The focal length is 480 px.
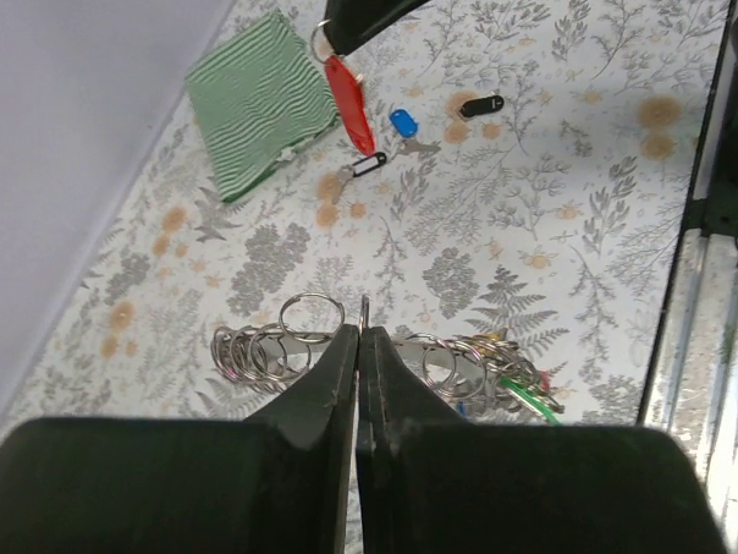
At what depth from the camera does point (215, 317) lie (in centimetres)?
56.2

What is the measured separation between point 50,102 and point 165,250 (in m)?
0.242

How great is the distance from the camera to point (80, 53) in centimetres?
63.0

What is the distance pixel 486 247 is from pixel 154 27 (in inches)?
24.10

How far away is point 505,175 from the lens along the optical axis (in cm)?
49.9

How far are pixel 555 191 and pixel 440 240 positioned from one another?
123mm

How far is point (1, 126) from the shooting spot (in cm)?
57.3

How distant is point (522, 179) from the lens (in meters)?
0.491

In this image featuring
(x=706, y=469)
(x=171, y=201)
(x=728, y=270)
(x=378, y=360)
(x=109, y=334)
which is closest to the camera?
(x=378, y=360)

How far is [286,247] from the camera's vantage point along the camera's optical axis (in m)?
0.564

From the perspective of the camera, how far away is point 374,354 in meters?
0.115

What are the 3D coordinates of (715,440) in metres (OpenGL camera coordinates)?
(0.262, -0.124, -0.355)

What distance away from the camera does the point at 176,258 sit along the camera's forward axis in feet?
2.038

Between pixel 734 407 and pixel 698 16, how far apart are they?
39.9 cm

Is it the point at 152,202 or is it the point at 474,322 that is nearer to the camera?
the point at 474,322

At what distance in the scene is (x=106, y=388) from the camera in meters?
0.581

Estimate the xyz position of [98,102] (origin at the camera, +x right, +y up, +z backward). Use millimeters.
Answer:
(-384, 248, -668)

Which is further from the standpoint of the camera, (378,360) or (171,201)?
(171,201)

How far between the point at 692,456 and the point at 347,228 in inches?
14.96

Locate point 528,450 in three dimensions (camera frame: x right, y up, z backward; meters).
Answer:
(0.011, -0.012, -0.032)

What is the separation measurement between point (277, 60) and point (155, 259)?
0.331m

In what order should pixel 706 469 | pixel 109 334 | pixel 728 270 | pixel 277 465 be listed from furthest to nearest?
pixel 109 334
pixel 728 270
pixel 706 469
pixel 277 465

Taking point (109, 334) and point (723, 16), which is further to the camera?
point (109, 334)
